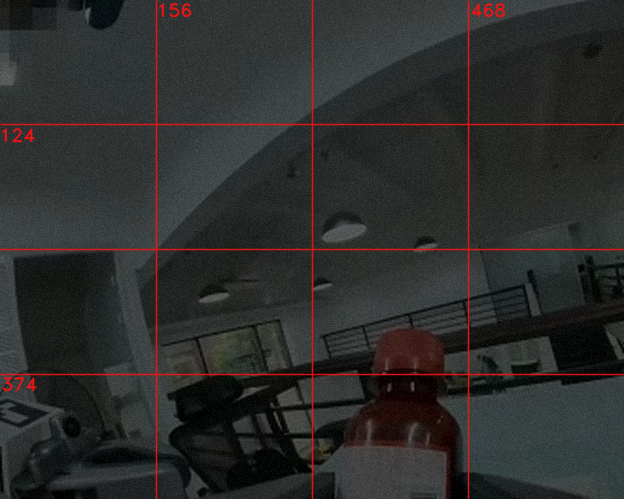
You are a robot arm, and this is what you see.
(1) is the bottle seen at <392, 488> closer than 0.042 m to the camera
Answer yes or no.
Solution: no
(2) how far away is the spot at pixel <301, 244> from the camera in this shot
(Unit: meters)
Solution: 6.54 m
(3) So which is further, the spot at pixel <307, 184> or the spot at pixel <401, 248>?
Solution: the spot at pixel <401, 248>
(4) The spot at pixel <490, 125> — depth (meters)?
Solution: 4.02 m
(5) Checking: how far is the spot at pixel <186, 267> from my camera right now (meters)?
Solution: 5.62 m
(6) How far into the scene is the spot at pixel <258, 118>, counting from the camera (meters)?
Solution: 1.72 m
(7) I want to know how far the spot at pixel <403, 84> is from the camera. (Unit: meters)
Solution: 1.30 m
